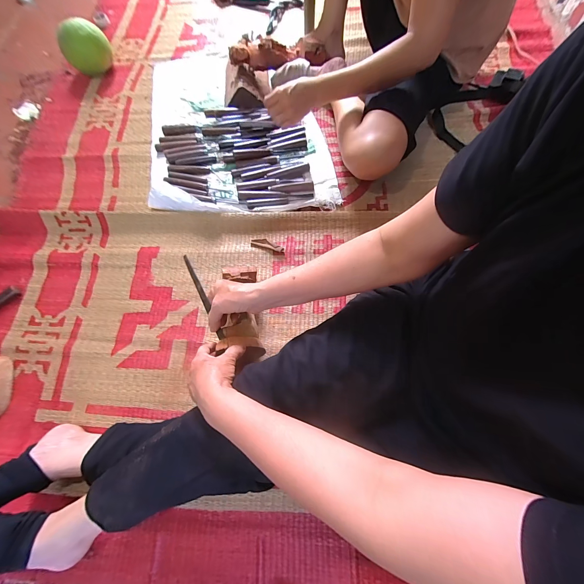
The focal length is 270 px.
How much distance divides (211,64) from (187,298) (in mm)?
747

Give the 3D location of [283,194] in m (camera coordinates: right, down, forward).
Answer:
(-0.021, -0.242, 0.682)

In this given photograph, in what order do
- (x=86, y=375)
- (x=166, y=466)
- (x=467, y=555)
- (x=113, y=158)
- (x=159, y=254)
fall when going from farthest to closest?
(x=113, y=158) → (x=159, y=254) → (x=86, y=375) → (x=166, y=466) → (x=467, y=555)

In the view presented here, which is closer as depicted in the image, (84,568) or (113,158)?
(84,568)

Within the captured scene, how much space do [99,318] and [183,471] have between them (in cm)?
41.0

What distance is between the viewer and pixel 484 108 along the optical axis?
742 millimetres

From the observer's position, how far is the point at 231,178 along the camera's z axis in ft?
2.320

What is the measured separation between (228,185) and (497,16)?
691 mm

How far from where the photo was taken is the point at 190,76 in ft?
2.697

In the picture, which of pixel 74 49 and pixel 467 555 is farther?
pixel 74 49

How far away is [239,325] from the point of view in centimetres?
48.4

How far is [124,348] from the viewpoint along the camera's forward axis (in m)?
0.560

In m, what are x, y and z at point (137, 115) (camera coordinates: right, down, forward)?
(-0.446, -0.509, 0.793)

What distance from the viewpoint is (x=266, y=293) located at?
409 millimetres

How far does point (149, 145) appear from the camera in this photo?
76.3 centimetres

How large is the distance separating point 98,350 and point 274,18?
1146 mm

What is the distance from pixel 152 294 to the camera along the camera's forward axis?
0.609 meters

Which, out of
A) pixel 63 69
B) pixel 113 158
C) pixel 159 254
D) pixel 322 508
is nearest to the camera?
pixel 322 508

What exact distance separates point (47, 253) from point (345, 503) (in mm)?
799

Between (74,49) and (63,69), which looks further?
(63,69)

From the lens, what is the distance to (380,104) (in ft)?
2.131

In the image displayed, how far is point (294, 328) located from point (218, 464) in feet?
0.950

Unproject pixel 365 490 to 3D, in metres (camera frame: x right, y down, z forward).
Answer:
(0.061, 0.166, 0.218)
